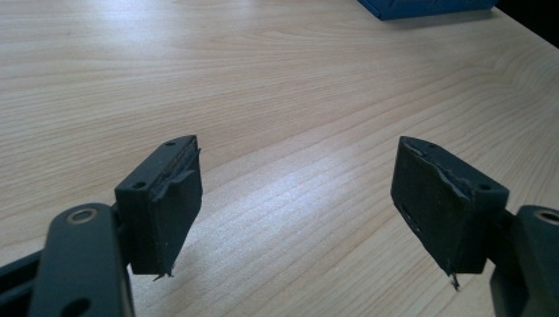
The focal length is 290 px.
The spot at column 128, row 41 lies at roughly 0.20 m from the camera.
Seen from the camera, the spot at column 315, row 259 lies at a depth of 0.14 m.
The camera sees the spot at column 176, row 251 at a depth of 0.08 m.
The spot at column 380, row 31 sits 0.30 m from the camera.
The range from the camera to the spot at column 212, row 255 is 0.13 m.
